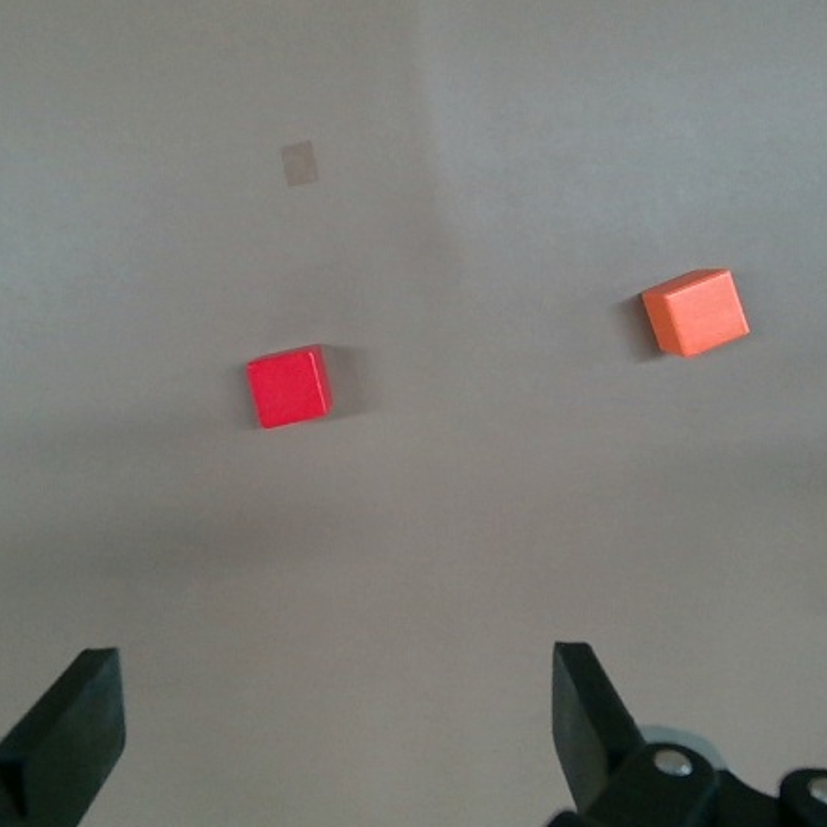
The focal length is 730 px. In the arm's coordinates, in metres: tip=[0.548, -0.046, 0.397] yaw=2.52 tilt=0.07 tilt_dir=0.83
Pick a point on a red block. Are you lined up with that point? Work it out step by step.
Red block: at (292, 390)
Going straight down, the gripper lands at: (378, 384)
Error right in the picture ~ -0.060 m
Error up in the picture ~ 0.005 m
Picture right, in the arm's axes = (cos(yaw), sin(yaw)) = (cos(2.52), sin(2.52)) = (-0.813, 0.582)
Picture up, in the arm's axes = (-sin(yaw), cos(yaw)) = (-0.582, -0.813)
Move = error right * picture right + error up * picture up = -0.060 * (-0.813, 0.582) + 0.005 * (-0.582, -0.813) = (0.046, -0.039) m
Goal = tip + move = (0.548, -0.046) + (0.046, -0.039) = (0.594, -0.085) m
Distance to move = sqrt(0.046**2 + (-0.039)**2) = 0.060 m
Lined up (within 0.02 m)? 0.060 >= 0.02, so no
